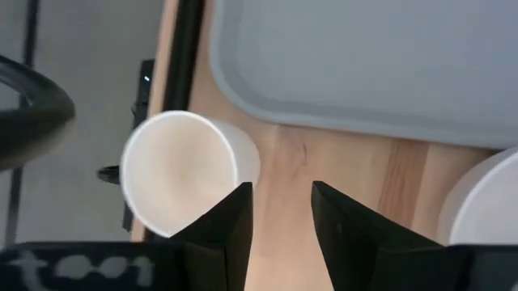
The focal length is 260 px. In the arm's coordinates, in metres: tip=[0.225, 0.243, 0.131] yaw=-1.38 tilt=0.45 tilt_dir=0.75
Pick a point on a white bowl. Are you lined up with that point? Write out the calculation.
White bowl: pixel (479, 211)
Spot straight below the gripper: (308, 173)
Offset right in the image ≈ 0.135 m
Offset up in the image ≈ -0.029 m
Image right, in the arm's axes = (cos(yaw), sin(yaw)) = (cos(-1.38), sin(-1.38)) = (0.190, -0.982)
Image up, in the arm's axes = (-sin(yaw), cos(yaw)) = (0.982, 0.190)
Move = offset right * image right + offset up * image up = 0.135 * (0.190, -0.982) + (-0.029) * (0.982, 0.190) = (-0.003, -0.138) m
Target = tip + move = (0.225, 0.243) + (-0.003, -0.138) = (0.222, 0.105) m
Distance to move = sqrt((-0.003)^2 + (-0.138)^2) = 0.138 m
Lined up (within 0.02 m)? 0.138 >= 0.02, so no
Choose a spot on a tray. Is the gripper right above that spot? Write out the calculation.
Tray: pixel (396, 68)
Spot straight below the gripper: (308, 173)
Offset right in the image ≈ 0.073 m
Offset up in the image ≈ 0.089 m
Image right, in the arm's axes = (cos(yaw), sin(yaw)) = (cos(-1.38), sin(-1.38)) = (0.190, -0.982)
Image up, in the arm's axes = (-sin(yaw), cos(yaw)) = (0.982, 0.190)
Move = offset right * image right + offset up * image up = 0.073 * (0.190, -0.982) + 0.089 * (0.982, 0.190) = (0.101, -0.055) m
Target = tip + move = (0.225, 0.243) + (0.101, -0.055) = (0.326, 0.188) m
Distance to move = sqrt(0.101^2 + (-0.055)^2) = 0.115 m
Lined up (within 0.02 m)? 0.115 >= 0.02, so no
